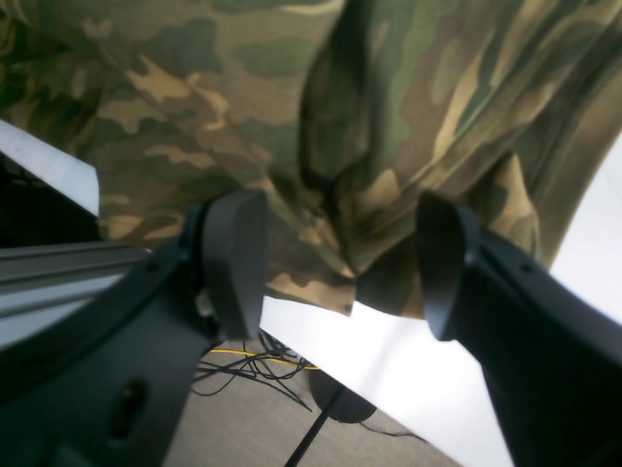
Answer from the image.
- viewer distance to the surface at (x=96, y=257) (inches): 13
- distance from camera to the surface at (x=208, y=386) (inches): 46
- nearest to cam (the surface at (x=218, y=240)|the surface at (x=70, y=170)): surface at (x=218, y=240)
- the surface at (x=459, y=428) depth estimate (inches): 7
